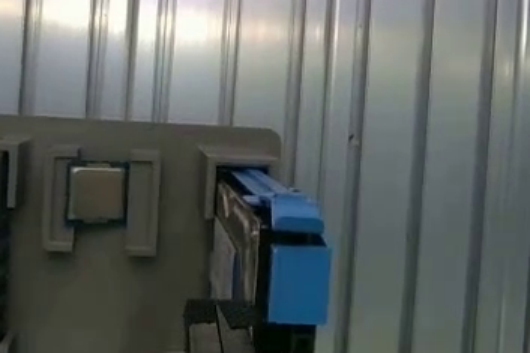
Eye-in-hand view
To pick up the small square chip seen at (98, 196), how wide is it across?
31 millimeters

I want to know how far the small square chip seen at (98, 196) is from the camera.
337 millimeters

